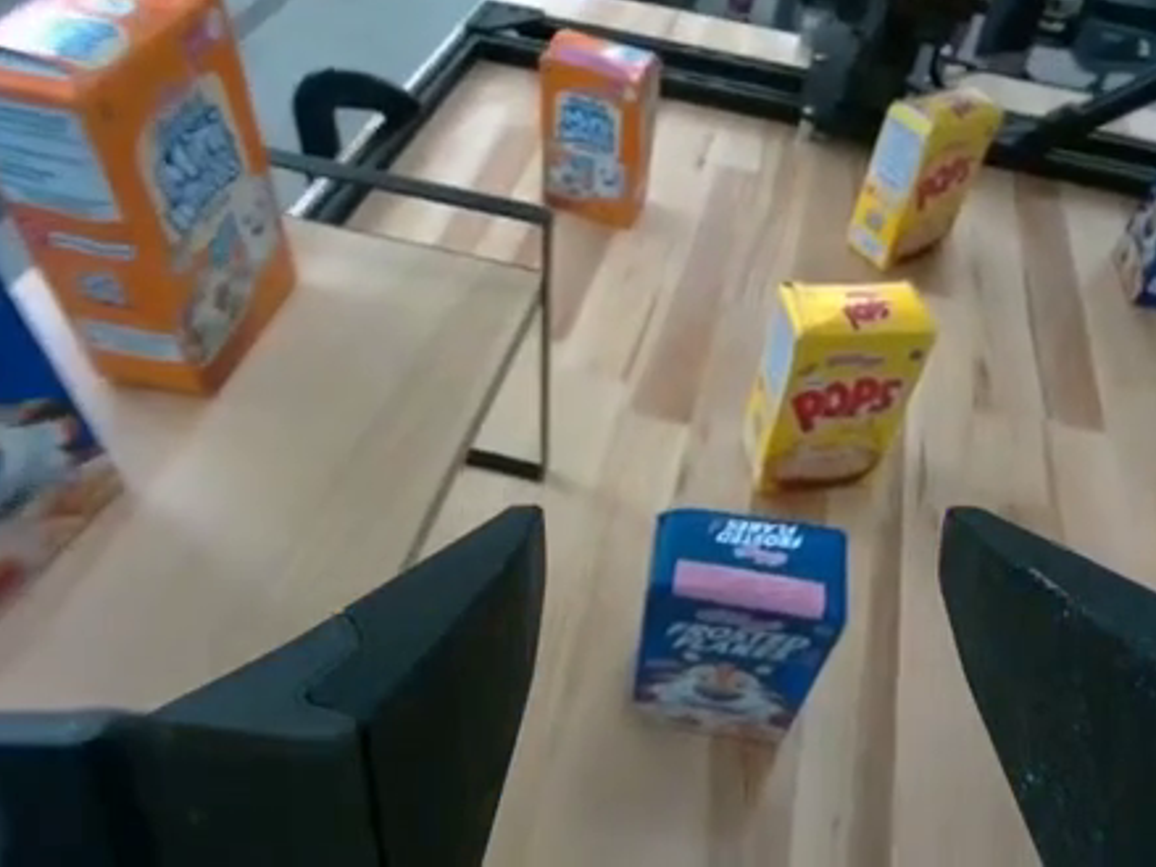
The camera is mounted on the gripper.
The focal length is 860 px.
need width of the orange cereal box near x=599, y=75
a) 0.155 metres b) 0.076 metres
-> b) 0.076 metres
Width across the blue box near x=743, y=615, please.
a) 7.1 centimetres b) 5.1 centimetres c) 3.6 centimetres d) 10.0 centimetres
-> a) 7.1 centimetres
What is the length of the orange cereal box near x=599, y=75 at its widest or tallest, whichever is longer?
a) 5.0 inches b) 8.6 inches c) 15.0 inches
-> a) 5.0 inches
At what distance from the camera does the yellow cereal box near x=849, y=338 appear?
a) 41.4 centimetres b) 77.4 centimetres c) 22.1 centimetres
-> a) 41.4 centimetres
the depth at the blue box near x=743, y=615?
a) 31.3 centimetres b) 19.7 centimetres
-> a) 31.3 centimetres
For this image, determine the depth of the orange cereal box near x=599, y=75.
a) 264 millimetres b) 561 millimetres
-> b) 561 millimetres
